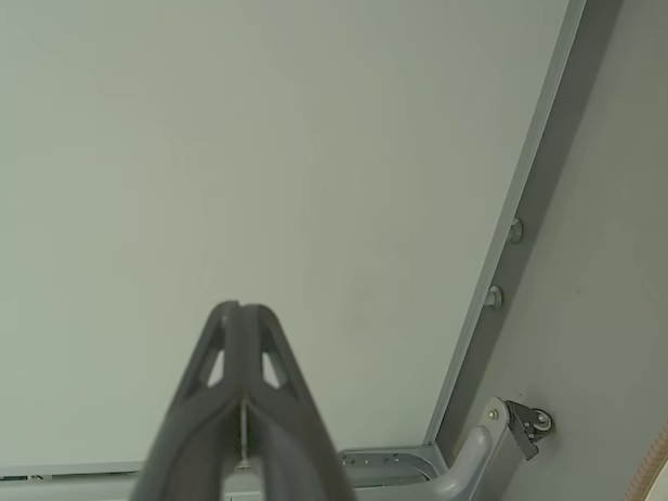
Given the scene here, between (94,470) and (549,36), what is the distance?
2.844 ft

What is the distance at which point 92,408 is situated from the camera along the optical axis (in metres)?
0.743

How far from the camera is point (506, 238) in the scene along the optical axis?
30.34 inches

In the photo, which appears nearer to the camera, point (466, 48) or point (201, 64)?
point (201, 64)

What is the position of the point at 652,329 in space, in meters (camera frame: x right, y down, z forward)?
(0.329, 0.085, 0.624)

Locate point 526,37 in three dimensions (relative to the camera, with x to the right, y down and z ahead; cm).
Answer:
(20.5, -23.2, 63.7)

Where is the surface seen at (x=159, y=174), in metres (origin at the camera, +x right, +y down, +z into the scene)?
(-0.204, -0.090, 0.604)

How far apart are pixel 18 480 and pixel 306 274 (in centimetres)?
57.2

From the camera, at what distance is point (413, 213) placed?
71.5 cm

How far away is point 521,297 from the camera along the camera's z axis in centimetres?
83.7

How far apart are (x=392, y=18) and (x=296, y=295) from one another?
358mm

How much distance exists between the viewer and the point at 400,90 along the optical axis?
2.065 feet

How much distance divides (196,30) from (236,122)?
0.106m

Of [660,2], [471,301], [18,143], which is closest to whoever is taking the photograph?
[18,143]

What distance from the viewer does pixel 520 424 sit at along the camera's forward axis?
2.444 feet

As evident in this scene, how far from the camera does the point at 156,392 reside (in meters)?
0.758

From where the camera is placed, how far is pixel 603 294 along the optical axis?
0.689 m

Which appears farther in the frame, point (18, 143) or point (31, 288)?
point (31, 288)

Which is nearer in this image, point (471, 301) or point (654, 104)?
point (654, 104)

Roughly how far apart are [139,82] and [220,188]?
15.3cm

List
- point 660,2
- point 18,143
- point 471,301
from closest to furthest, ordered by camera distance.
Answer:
point 18,143
point 660,2
point 471,301

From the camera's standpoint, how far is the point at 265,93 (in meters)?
0.592

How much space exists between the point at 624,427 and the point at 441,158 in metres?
0.368
